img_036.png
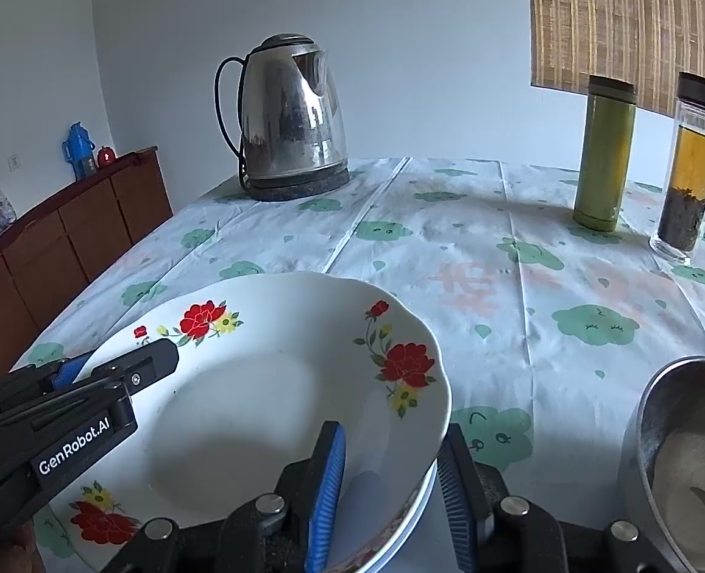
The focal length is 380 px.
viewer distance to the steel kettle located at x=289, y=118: 490 mm
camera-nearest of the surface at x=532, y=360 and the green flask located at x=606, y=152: the surface at x=532, y=360
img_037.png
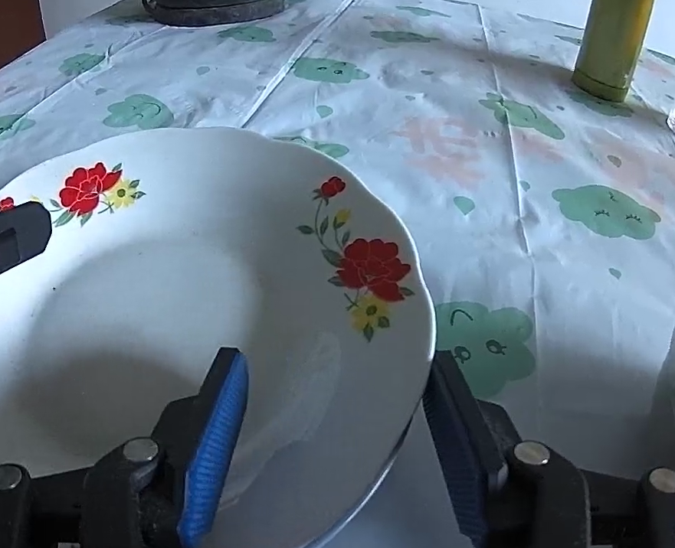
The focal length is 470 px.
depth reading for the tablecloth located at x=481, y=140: 280 mm
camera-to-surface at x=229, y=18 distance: 436 mm
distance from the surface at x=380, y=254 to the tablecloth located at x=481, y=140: 173 mm
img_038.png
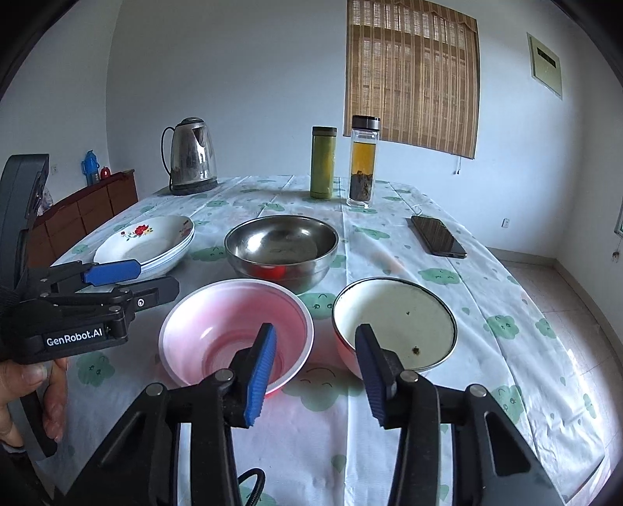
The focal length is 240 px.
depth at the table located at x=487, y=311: 248 mm
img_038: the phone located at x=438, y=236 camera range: 415 mm
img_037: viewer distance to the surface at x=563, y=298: 191 mm
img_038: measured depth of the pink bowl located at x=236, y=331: 207 mm
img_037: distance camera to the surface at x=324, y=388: 128 mm
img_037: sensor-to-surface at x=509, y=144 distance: 280 mm
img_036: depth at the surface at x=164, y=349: 173 mm
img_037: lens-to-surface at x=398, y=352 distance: 122 mm
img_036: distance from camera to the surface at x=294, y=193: 518 mm
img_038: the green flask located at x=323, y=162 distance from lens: 546 mm
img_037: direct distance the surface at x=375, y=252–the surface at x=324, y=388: 46 mm
